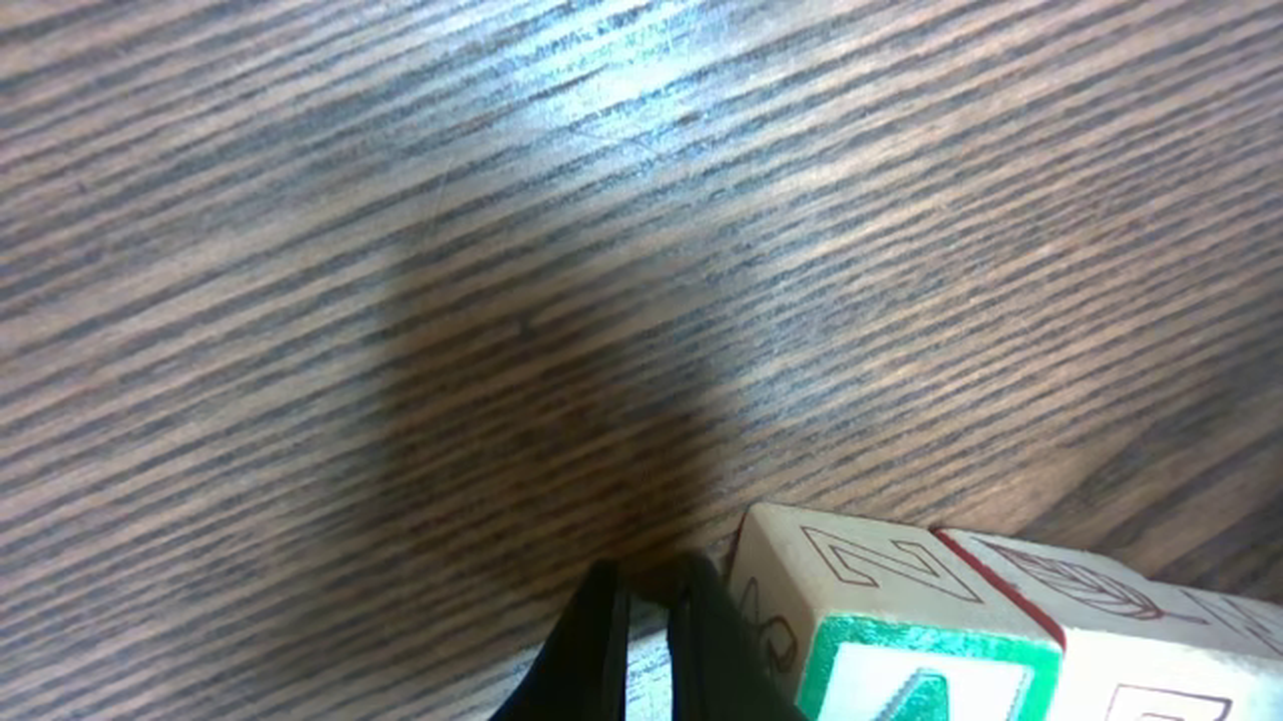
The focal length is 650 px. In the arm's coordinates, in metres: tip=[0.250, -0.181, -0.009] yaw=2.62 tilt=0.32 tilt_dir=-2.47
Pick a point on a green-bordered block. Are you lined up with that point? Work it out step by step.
Green-bordered block: at (897, 641)
Going straight down, the gripper lands at: (637, 585)
Offset right in the picture: about 0.025 m
Offset up in the picture: about 0.007 m (measured parallel to the ground, though from here the point appears below the landing spot)
Picture right, in the arm's axes = (cos(yaw), sin(yaw)) = (cos(2.62), sin(2.62)) = (-0.867, 0.498)
Picture up, in the arm's axes = (-sin(yaw), cos(yaw)) = (-0.498, -0.867)
Move = offset right * picture right + offset up * picture up = 0.025 * (-0.867, 0.498) + 0.007 * (-0.498, -0.867) = (-0.025, 0.006) m
Goal = tip + move = (0.250, -0.181) + (-0.025, 0.006) = (0.225, -0.175) m
Length of the move = sqrt((-0.025)^2 + 0.006^2) = 0.026 m
Lined up (within 0.02 m)? 0.026 >= 0.02, so no
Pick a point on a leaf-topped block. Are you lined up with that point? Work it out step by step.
Leaf-topped block: at (1155, 661)
Going straight down, the gripper lands at: (637, 585)
Offset right in the picture: about 0.056 m
Offset up in the picture: about 0.002 m
Picture right, in the arm's axes = (cos(yaw), sin(yaw)) = (cos(2.62), sin(2.62)) = (-0.867, 0.498)
Picture up, in the arm's axes = (-sin(yaw), cos(yaw)) = (-0.498, -0.867)
Move = offset right * picture right + offset up * picture up = 0.056 * (-0.867, 0.498) + 0.002 * (-0.498, -0.867) = (-0.050, 0.026) m
Goal = tip + move = (0.250, -0.181) + (-0.050, 0.026) = (0.200, -0.155) m
Length of the move = sqrt((-0.050)^2 + 0.026^2) = 0.056 m
Lined up (within 0.02 m)? 0.056 >= 0.02, so no
